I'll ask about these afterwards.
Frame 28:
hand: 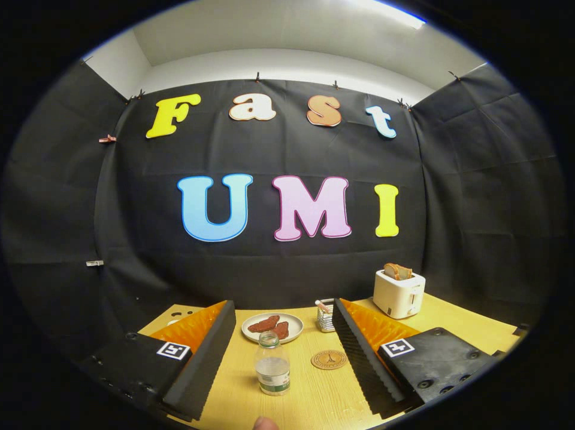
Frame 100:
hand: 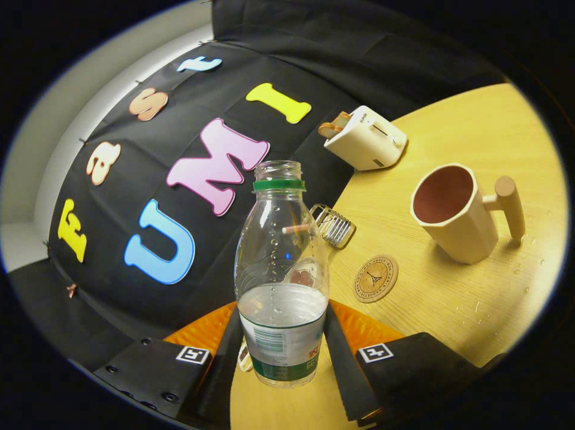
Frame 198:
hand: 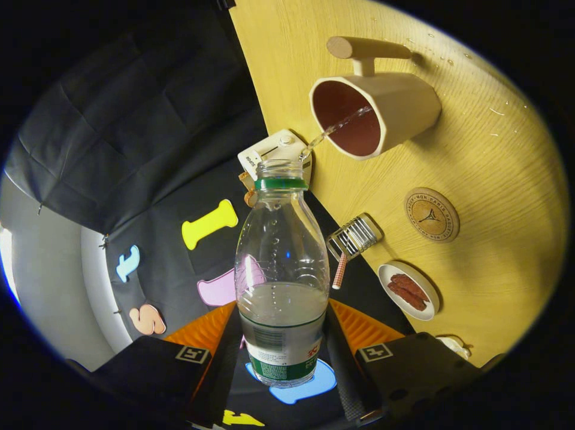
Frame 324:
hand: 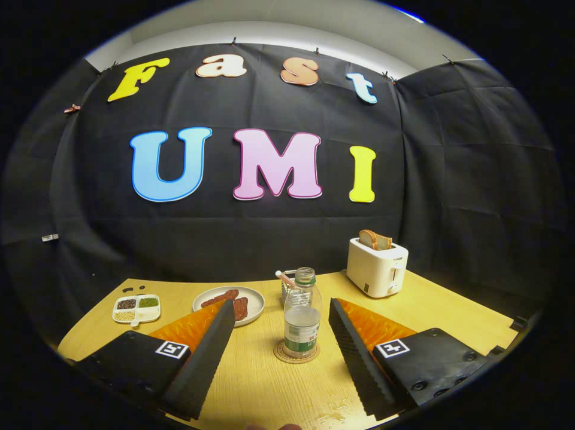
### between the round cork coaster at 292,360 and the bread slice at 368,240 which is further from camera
bread slice

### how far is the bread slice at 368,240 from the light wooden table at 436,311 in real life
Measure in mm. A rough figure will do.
338

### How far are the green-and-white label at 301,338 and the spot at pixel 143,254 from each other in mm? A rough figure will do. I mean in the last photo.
630

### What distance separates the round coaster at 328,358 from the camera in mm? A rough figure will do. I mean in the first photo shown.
348

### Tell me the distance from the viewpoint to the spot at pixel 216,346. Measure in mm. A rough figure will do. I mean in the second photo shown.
73

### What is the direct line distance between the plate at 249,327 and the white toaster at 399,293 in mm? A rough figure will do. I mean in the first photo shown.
509

